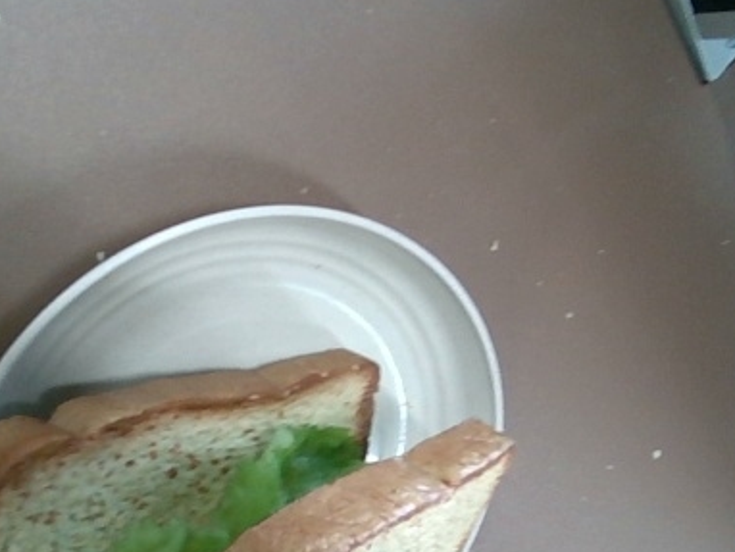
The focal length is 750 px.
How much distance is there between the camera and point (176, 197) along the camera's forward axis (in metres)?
0.237

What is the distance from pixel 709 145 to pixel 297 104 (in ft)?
0.704

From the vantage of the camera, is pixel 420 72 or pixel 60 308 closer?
pixel 60 308

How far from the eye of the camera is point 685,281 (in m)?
0.381

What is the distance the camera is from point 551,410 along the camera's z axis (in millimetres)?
354

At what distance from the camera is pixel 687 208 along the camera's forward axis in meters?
0.367

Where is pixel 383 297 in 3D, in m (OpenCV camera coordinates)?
(0.006, 0.008, 0.269)

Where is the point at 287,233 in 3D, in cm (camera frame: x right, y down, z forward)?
(-2.6, -1.3, 23.9)

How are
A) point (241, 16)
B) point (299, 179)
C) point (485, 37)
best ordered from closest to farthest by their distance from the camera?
1. point (241, 16)
2. point (299, 179)
3. point (485, 37)

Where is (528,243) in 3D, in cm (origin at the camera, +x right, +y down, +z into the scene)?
(6.7, -1.3, 32.0)

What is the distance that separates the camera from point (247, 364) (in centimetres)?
25.7

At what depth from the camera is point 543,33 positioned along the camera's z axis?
297mm

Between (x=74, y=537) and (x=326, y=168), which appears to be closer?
(x=74, y=537)

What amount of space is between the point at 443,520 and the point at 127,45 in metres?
0.160

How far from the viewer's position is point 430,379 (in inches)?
11.53

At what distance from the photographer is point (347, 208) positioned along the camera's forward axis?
0.271 m

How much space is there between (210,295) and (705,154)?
251 mm

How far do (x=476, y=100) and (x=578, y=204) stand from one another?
7.3cm

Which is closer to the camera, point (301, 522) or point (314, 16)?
point (301, 522)

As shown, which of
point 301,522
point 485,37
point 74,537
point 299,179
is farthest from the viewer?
point 485,37

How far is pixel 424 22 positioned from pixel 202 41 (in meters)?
0.081

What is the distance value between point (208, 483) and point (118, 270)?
0.227ft

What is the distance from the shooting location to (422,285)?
26.6 centimetres
